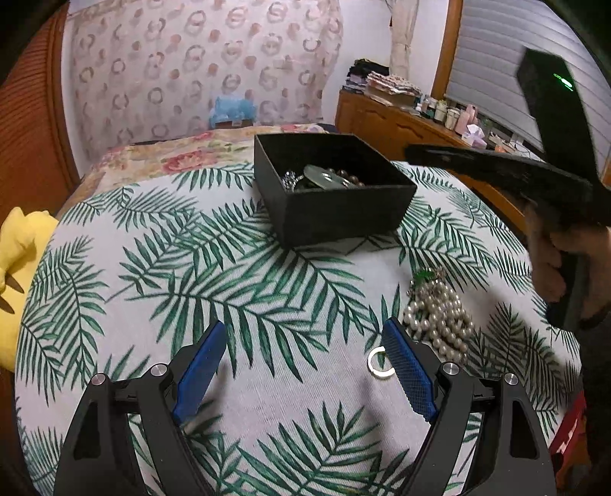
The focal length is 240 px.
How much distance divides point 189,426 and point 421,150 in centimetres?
24.4

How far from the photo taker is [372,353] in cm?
14.4

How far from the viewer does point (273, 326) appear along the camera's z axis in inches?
5.91

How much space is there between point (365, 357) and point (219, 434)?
0.104 meters

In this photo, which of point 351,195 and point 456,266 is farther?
point 456,266

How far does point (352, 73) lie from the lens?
1606 millimetres

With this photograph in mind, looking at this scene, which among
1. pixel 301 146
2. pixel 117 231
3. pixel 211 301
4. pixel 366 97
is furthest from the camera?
pixel 366 97

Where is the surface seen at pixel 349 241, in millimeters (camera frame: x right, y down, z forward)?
(41, -17, 214)

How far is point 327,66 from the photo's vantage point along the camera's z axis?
1537 mm

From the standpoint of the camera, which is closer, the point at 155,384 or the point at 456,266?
the point at 155,384

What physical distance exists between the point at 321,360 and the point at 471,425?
12.9 centimetres

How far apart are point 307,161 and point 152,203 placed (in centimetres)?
19.0

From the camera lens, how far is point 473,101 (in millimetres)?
1088

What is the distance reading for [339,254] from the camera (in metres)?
0.201

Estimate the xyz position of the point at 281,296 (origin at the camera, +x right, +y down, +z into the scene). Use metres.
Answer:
(-0.017, 0.026, 0.167)

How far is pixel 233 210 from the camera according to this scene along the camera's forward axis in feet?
0.737

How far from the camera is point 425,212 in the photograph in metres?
0.272

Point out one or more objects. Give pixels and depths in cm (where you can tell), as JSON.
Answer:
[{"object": "jade bangle", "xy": [325, 177]}, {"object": "black open box", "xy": [332, 202], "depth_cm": 17.2}, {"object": "cloth", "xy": [190, 267], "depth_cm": 17.1}, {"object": "silver ring", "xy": [379, 364]}, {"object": "wooden dresser", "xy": [401, 122], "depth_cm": 130.2}]
